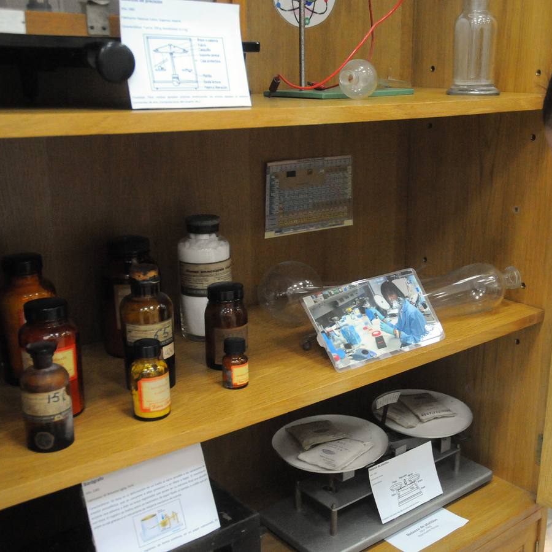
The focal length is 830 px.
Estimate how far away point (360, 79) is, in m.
1.106
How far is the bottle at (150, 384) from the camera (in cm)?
95.2
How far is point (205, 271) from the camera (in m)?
1.178
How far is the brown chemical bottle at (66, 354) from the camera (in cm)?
95.5
